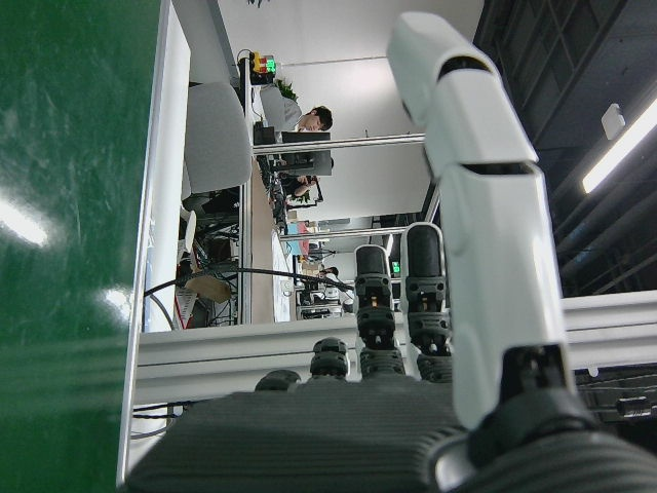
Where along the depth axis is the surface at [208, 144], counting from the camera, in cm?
Looks like 172.8 centimeters.
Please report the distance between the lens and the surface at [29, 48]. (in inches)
I'd say 8.8 inches.
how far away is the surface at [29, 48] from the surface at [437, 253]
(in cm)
22.0 centimeters or so.
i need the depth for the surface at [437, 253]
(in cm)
I'd say 24.0 centimeters.
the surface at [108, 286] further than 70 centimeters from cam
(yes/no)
no
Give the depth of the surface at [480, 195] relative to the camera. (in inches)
Roughly 3.4 inches from the viewpoint.
